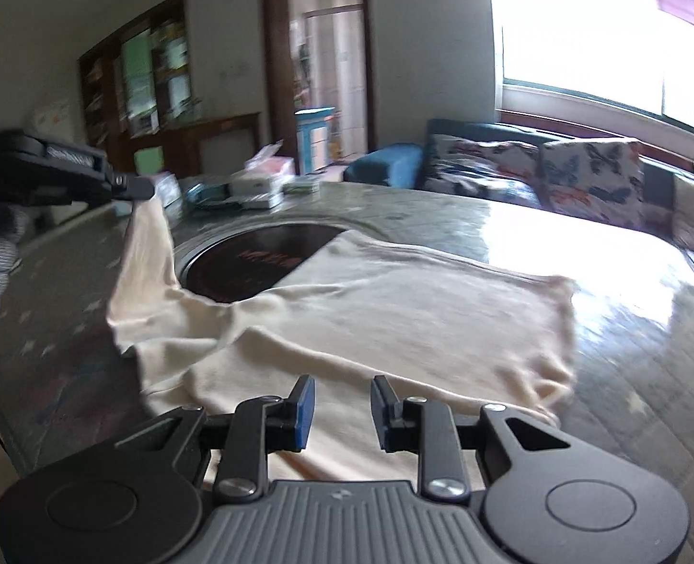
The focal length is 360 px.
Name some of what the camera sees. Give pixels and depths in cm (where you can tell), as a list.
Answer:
- dark wooden glazed cabinet (140,76): 317.0 cm
- grey-green glossy tabletop (629,329): 27.0 cm
- dark round inset plate (255,258): 43.6 cm
- dark blue sofa (402,166): 161.7 cm
- bright window (604,51)

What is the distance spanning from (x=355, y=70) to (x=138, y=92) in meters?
2.84

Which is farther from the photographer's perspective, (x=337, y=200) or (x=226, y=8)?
(x=226, y=8)

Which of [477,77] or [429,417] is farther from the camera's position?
[477,77]

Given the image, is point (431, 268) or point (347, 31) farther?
point (347, 31)

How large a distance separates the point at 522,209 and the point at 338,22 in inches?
172.14

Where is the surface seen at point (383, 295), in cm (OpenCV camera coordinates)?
(3.4, 1.3, 33.1)

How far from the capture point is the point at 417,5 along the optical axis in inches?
66.17

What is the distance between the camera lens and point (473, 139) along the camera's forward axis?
186.1 centimetres

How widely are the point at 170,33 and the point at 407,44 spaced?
2252mm

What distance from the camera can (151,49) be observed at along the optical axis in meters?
2.57

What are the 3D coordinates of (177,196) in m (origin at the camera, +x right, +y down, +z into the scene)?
(-0.373, -0.193, 0.705)

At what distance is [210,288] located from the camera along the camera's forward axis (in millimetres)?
375

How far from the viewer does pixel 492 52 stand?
65.50 inches

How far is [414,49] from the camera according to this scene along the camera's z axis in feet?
6.05

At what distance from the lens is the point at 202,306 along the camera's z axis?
1.014 ft

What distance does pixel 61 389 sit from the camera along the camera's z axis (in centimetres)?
22.5

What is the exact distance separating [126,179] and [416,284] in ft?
0.91
